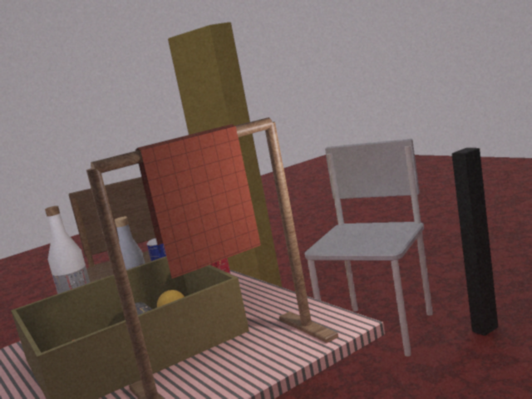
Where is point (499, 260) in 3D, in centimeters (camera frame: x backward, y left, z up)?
(-326.8, -129.8, -33.9)

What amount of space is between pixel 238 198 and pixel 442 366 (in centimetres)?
164.9

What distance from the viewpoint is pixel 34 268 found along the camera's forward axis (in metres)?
4.90

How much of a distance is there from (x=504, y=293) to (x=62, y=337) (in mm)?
2246

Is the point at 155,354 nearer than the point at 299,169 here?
Yes

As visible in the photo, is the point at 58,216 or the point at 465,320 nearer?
the point at 58,216

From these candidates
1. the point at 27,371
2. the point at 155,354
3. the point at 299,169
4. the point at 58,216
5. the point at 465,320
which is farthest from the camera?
the point at 299,169

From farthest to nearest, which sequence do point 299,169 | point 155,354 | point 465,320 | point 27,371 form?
point 299,169
point 465,320
point 27,371
point 155,354

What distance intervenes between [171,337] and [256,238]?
0.26m

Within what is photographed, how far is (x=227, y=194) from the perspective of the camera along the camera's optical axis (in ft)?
3.41

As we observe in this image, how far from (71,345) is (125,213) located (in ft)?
6.61

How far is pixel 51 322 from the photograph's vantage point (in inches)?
51.18

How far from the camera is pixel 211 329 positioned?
46.36 inches

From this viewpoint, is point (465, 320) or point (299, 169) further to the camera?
point (299, 169)

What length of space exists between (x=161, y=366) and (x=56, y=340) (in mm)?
321

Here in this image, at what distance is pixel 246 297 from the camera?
140.6 cm

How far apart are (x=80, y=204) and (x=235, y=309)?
1.95 m

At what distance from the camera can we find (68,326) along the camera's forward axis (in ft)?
4.33

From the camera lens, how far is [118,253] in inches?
37.31

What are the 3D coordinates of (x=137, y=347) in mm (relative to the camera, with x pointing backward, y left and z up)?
(-982, 214, -246)

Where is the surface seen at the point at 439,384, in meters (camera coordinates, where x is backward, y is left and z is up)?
(-2.245, -0.660, -0.705)

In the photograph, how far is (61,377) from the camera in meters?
1.03

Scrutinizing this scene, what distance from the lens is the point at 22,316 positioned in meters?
1.27
